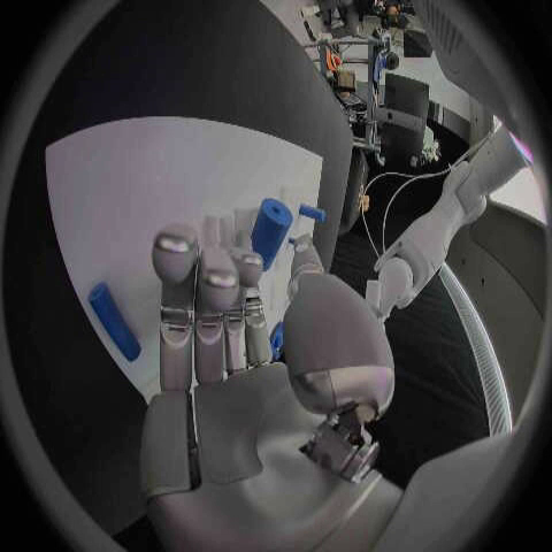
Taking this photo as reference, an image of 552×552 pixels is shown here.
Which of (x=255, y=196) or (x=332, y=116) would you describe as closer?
(x=255, y=196)

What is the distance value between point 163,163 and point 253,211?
10.7cm

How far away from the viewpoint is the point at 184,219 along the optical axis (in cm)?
11.2

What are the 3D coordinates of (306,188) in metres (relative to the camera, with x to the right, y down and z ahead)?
(0.062, -0.130, 0.269)

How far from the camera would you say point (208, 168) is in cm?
11.4

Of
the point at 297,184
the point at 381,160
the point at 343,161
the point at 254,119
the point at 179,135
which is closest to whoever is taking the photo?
the point at 179,135

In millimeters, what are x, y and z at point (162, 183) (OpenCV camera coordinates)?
(-81, -53, 88)

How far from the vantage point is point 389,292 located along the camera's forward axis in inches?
10.51

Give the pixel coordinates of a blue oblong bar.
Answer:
(113, 321)

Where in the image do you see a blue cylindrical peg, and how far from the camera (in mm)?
[271, 230], 148 mm

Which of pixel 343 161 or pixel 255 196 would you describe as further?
pixel 343 161

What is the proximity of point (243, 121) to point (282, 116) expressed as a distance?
0.241ft

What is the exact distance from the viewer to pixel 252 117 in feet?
0.430

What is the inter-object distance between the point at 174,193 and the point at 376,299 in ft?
1.135

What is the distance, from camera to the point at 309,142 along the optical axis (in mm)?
238

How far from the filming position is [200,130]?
0.096m

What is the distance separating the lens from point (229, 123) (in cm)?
11.4

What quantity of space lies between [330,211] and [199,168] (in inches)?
17.13

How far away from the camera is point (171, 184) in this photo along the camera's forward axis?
9.4 cm
